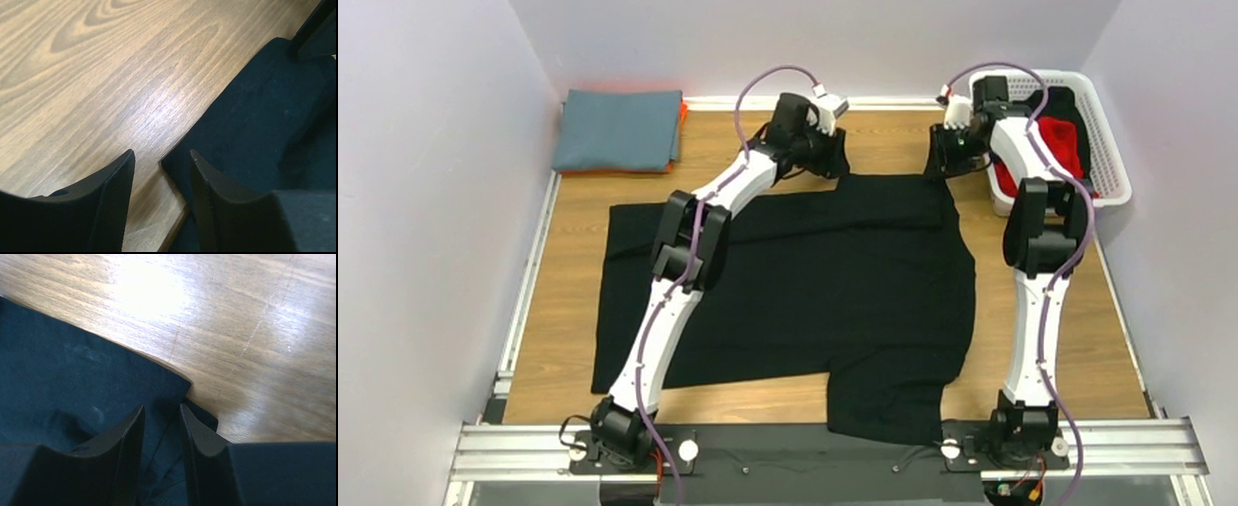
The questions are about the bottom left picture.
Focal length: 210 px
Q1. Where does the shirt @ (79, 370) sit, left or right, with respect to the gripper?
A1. left

